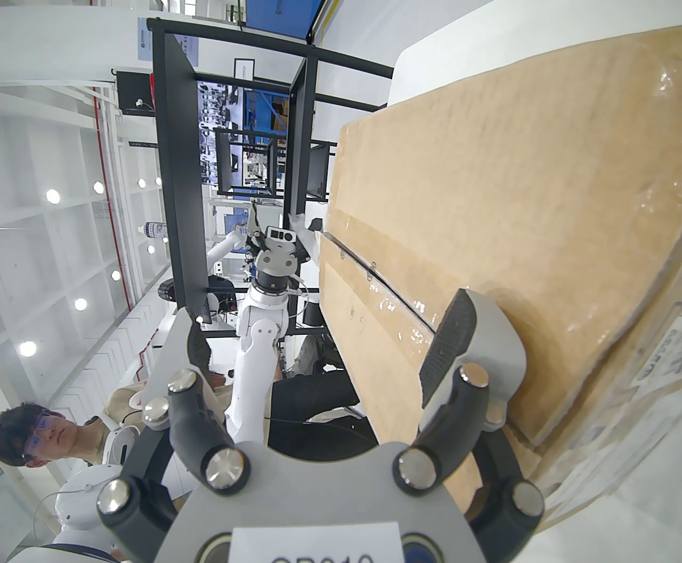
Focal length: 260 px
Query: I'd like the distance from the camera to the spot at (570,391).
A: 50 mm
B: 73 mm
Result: B
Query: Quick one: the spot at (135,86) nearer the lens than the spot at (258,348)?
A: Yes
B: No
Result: B
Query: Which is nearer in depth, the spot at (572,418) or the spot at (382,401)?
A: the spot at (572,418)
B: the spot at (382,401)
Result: A
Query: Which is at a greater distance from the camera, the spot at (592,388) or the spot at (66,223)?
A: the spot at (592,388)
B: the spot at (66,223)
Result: B
